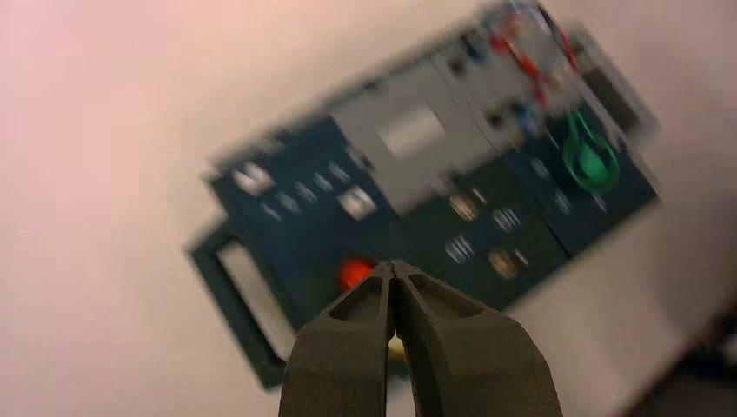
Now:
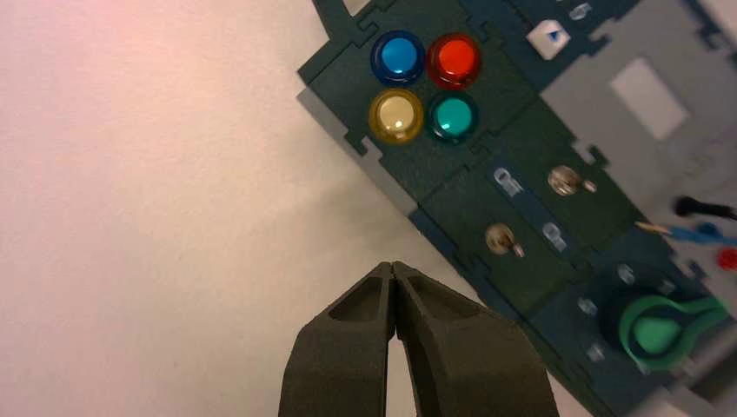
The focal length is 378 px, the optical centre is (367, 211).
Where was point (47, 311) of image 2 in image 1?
out of view
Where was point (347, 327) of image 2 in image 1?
on the gripper
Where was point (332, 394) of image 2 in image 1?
on the gripper
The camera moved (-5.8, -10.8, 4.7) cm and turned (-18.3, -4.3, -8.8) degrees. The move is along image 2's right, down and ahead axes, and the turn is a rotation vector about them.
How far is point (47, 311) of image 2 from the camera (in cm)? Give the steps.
Match in image 1: out of view, so can't triangulate
Depth ~ 27.6 cm
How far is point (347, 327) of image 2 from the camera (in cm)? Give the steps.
Match in image 1: it moves with the camera, so can't triangulate
Depth ~ 8.5 cm
